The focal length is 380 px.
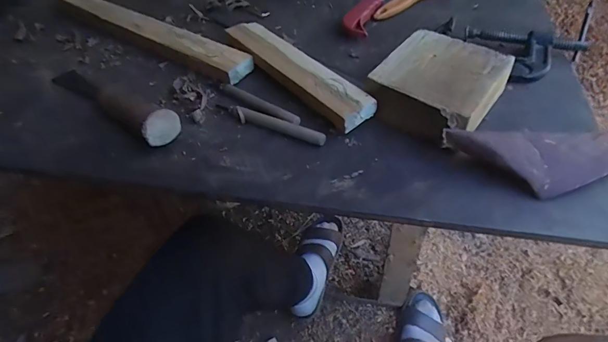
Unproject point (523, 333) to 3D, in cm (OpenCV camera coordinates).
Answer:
(54.8, 40.7, 94.9)

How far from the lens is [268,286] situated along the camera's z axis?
65.8cm

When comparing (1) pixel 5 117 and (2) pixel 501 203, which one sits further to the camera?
(1) pixel 5 117

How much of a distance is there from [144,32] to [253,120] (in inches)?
9.94

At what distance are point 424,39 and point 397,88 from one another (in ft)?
0.320

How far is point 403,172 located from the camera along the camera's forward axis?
340 millimetres

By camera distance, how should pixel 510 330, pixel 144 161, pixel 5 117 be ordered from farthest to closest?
pixel 510 330 > pixel 5 117 > pixel 144 161

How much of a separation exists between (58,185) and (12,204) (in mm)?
288

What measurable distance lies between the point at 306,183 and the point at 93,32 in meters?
0.441

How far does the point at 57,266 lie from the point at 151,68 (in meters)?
1.021

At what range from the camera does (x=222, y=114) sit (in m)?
0.402

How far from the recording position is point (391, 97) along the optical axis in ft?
1.173

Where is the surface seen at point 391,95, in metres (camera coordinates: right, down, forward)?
(0.082, -0.071, 0.356)

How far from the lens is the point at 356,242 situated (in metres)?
1.140

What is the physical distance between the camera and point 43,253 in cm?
123.5

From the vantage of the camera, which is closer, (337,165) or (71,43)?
(337,165)

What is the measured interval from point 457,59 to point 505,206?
0.156 metres

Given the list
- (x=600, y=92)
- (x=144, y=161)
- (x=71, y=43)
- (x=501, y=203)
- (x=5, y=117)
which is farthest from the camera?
(x=600, y=92)

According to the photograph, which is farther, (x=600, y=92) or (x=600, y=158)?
(x=600, y=92)

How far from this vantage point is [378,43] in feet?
1.600

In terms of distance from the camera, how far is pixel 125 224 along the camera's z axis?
1.223 metres

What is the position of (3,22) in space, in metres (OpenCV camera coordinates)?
(-0.477, -0.236, 0.602)

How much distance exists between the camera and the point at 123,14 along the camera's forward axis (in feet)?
1.842
